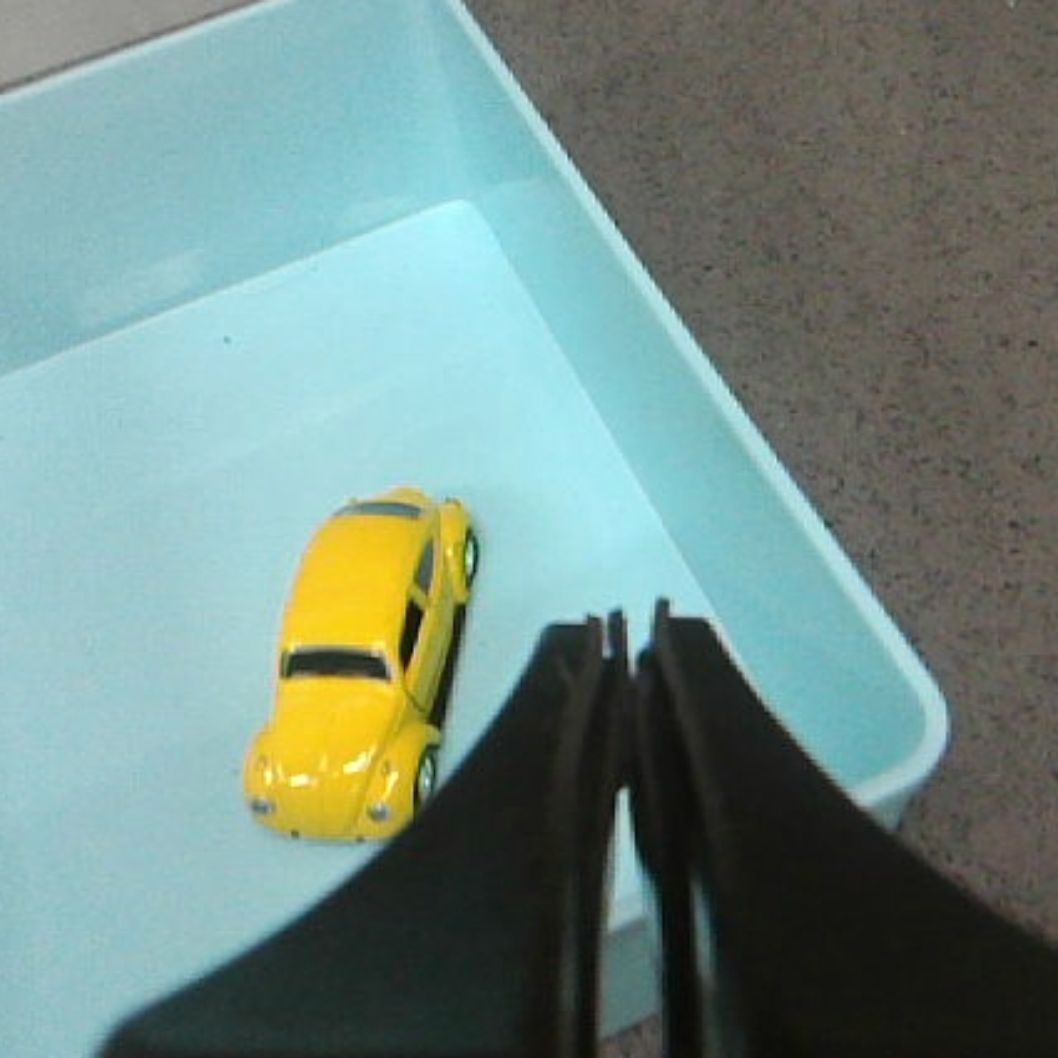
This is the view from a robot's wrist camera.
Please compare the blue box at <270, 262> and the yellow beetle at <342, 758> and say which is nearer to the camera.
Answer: yellow beetle
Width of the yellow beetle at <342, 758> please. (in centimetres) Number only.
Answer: 4.6
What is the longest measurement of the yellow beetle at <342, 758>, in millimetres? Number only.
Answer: 97
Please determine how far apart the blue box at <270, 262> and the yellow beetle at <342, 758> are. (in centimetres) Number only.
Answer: 21.6
